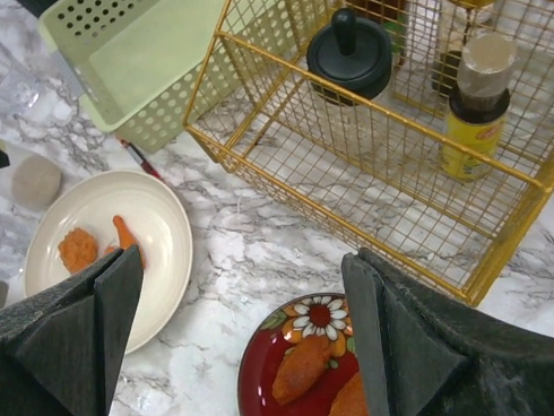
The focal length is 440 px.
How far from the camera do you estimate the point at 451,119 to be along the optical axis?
0.991 ft

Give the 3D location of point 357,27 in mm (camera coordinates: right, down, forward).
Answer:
(58, -131, 320)

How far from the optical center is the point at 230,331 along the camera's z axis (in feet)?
1.394

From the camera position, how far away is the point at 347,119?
0.358 metres

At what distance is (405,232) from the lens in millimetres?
415

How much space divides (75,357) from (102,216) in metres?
0.433

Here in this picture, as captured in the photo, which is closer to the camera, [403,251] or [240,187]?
[403,251]

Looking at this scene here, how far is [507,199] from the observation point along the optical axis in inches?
15.69

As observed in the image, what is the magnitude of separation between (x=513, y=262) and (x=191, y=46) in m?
0.425

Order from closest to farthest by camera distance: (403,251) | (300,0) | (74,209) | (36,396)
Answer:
1. (36,396)
2. (403,251)
3. (300,0)
4. (74,209)

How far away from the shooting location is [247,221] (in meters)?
0.456

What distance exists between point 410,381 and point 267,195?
1.224 feet

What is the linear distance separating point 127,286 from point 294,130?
35.7 cm

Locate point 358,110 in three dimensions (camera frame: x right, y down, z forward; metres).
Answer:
(0.062, -0.074, 0.337)

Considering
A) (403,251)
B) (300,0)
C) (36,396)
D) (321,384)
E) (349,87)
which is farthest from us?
(300,0)

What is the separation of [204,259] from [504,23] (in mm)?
328

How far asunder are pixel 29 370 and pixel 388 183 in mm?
388

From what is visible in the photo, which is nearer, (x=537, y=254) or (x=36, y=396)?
(x=36, y=396)

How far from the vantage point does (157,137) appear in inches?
19.14

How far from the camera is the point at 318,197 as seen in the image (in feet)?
1.461

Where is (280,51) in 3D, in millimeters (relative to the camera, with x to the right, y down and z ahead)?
(4, -178, 500)

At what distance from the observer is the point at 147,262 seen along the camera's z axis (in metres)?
0.467

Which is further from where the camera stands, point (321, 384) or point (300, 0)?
point (300, 0)
